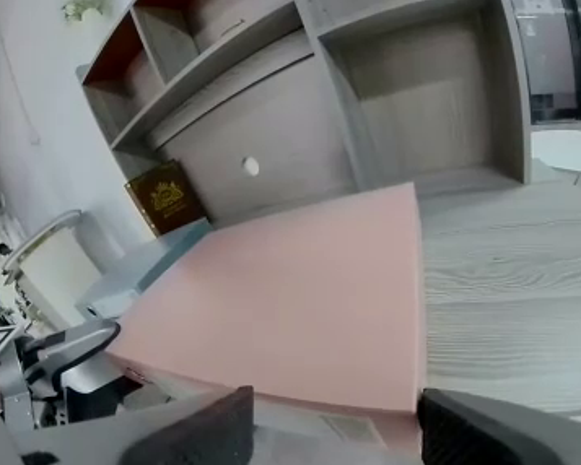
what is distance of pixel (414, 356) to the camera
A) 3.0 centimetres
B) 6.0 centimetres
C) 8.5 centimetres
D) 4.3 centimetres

C) 8.5 centimetres

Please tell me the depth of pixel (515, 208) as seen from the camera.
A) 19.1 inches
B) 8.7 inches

B) 8.7 inches

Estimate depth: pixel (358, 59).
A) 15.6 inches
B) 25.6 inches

A) 15.6 inches

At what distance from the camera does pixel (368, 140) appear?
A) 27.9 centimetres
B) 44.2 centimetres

B) 44.2 centimetres

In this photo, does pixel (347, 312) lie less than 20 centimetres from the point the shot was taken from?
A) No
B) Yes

B) Yes

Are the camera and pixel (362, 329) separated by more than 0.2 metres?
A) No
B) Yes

A) No

